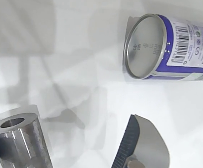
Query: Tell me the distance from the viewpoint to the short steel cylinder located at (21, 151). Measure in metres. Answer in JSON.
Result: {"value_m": 0.100}
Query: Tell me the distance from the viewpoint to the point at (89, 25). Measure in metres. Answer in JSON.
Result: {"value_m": 0.151}
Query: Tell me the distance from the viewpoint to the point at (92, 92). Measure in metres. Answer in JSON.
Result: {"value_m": 0.160}
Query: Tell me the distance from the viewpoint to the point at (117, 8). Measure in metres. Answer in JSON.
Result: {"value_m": 0.158}
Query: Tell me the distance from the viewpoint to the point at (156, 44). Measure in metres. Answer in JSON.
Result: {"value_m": 0.133}
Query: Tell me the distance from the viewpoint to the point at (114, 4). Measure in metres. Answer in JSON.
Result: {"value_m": 0.157}
